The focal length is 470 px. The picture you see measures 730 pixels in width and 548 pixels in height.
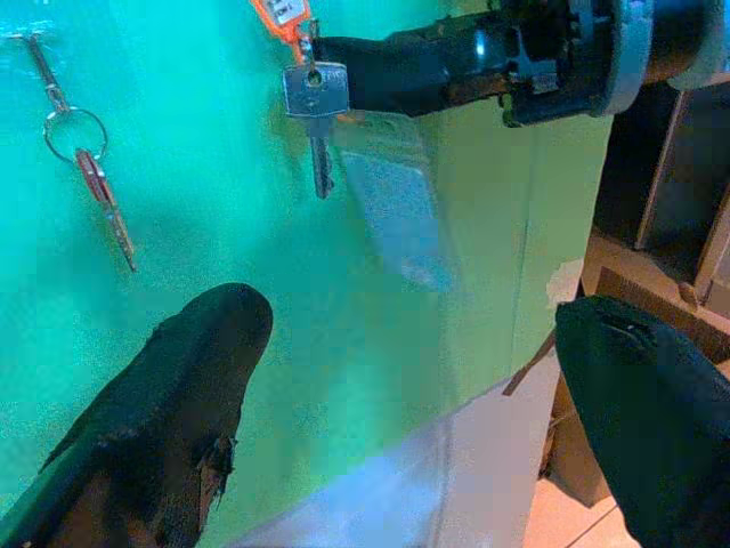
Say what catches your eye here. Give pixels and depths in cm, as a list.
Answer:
- silver key (316, 91): 15.8 cm

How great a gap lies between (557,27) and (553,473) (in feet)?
3.063

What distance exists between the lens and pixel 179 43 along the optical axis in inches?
6.10

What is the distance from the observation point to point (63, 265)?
16.8cm

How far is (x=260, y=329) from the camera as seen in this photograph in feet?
0.318

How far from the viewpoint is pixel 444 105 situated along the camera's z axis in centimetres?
16.2

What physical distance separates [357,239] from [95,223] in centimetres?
11.3

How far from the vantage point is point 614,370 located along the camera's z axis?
0.079 meters

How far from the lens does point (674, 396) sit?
6.7 cm

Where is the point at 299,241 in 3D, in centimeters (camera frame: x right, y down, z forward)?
(-3.2, -1.5, 21.5)

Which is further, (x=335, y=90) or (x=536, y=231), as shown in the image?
(x=536, y=231)

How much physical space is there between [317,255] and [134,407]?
0.540ft

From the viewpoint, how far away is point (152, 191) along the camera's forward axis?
171 millimetres

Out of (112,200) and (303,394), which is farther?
(303,394)

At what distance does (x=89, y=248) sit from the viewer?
0.556 feet

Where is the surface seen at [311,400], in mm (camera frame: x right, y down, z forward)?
(-33, 75, 273)

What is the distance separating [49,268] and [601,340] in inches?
6.99

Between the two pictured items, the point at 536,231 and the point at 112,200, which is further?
the point at 536,231
